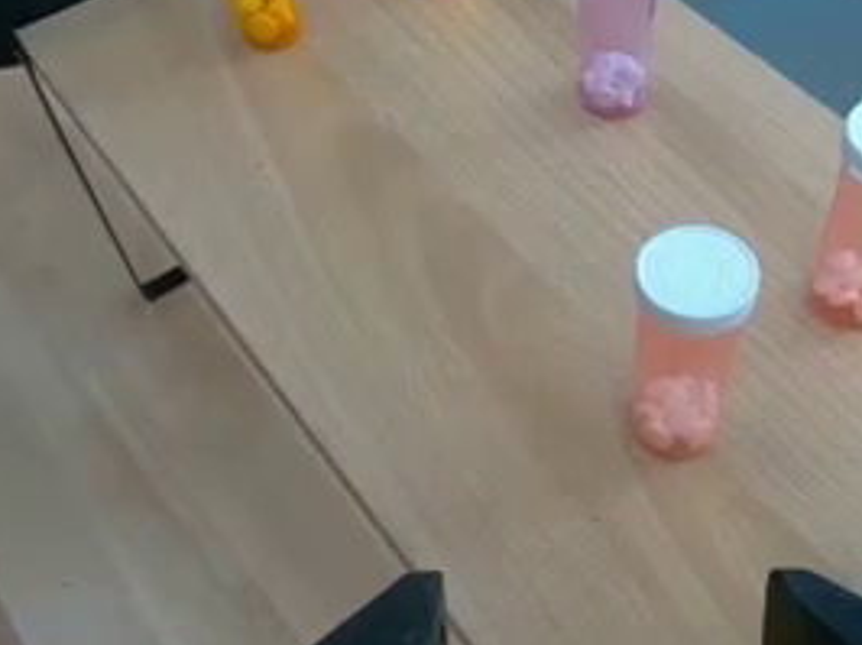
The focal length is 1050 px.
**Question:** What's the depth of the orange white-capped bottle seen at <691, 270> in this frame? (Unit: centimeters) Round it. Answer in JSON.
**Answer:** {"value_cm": 23}

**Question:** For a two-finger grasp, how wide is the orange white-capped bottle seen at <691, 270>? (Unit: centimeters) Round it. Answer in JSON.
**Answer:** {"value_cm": 2}

